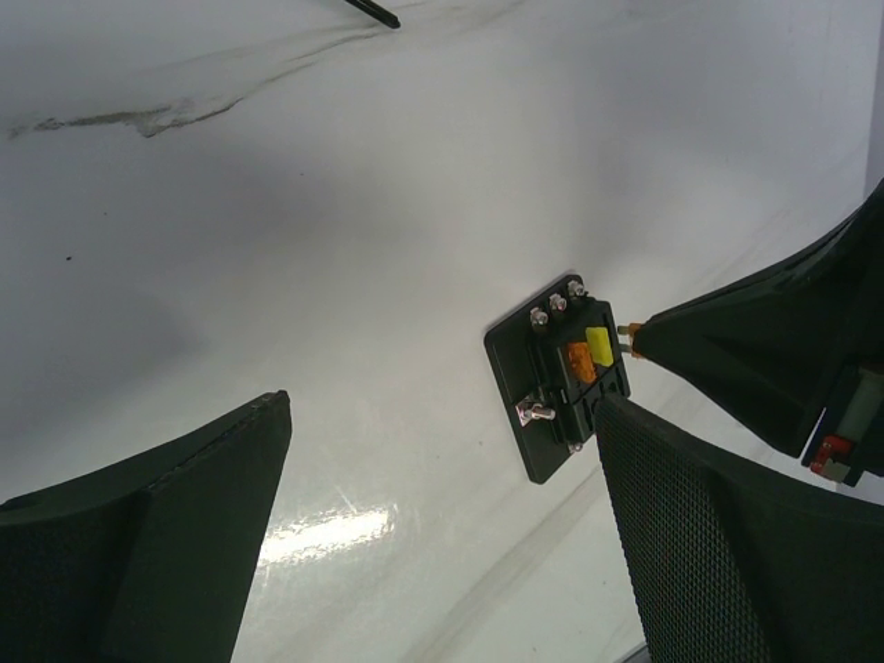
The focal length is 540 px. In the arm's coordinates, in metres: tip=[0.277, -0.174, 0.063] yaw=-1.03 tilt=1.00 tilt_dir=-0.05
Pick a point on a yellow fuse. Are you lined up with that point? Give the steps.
Yellow fuse: at (597, 334)
Where the gripper would land if it went straight down: (322, 372)
Error right in the image ≈ 0.125 m
Error up in the image ≈ 0.006 m
Image right, in the arm's axes = (cos(yaw), sin(yaw)) = (cos(-1.03), sin(-1.03)) = (0.515, -0.857)
Image up, in the arm's axes = (-sin(yaw), cos(yaw)) = (0.857, 0.515)
Move = error right × image right + error up × image up = 0.125 × (0.515, -0.857) + 0.006 × (0.857, 0.515) = (0.070, -0.104) m
New position = tip + move = (0.277, -0.174) + (0.070, -0.104) = (0.347, -0.278) m
Distance to move = √(0.070² + (-0.104)²) = 0.125 m
Lined up (within 0.02 m)? 0.125 ≥ 0.02, so no
